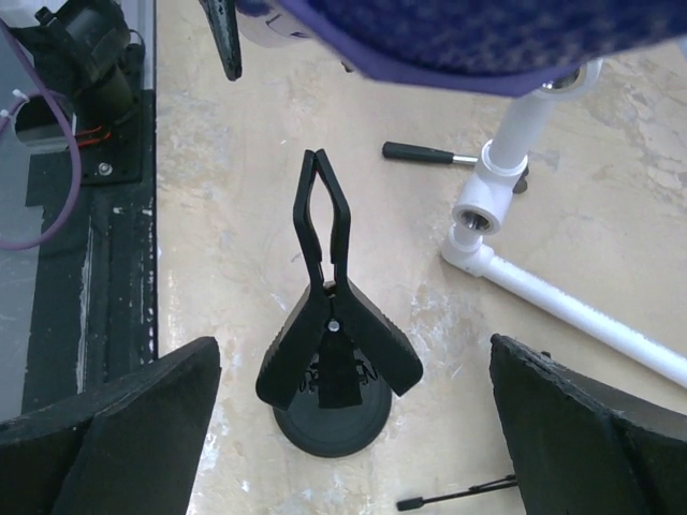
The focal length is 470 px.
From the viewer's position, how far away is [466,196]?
34.1 centimetres

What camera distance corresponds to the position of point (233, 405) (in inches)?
16.84

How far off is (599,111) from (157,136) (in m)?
0.543

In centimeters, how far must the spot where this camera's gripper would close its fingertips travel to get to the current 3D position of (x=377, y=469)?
30.6

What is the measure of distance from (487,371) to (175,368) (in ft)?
1.273

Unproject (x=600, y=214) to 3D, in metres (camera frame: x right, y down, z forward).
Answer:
(0.293, -0.050, 0.518)

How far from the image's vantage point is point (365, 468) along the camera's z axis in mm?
408

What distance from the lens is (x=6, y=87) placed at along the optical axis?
557 millimetres

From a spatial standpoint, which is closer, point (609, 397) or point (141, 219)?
point (609, 397)

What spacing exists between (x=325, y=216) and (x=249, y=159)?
0.114 meters

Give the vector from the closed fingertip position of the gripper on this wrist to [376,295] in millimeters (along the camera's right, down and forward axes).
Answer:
(30, 11, 326)

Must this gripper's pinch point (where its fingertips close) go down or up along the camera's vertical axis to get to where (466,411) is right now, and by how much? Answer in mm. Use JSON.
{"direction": "down", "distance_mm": 116}

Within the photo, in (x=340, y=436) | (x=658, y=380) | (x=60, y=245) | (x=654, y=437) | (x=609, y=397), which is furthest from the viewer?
(x=60, y=245)

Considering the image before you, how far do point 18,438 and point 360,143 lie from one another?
1.677 ft

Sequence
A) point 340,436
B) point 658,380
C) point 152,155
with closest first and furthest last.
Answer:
point 340,436
point 658,380
point 152,155

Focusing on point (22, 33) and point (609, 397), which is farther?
point (22, 33)

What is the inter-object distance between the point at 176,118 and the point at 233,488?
1.337ft

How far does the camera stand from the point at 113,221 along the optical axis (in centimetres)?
49.4

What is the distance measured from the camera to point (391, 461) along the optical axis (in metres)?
0.411

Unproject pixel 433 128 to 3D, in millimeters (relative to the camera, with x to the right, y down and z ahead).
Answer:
(108, -156, 560)

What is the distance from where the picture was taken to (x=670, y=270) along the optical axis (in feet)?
1.613

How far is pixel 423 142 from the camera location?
55.0 cm

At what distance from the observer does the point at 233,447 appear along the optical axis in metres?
0.413

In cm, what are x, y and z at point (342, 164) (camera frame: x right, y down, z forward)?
(0.0, -10.6, 53.5)

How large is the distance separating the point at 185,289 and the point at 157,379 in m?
0.388

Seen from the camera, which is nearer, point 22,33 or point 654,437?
point 654,437

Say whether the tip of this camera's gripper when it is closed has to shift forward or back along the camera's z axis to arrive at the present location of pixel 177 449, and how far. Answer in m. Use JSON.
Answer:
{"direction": "back", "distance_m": 0.037}
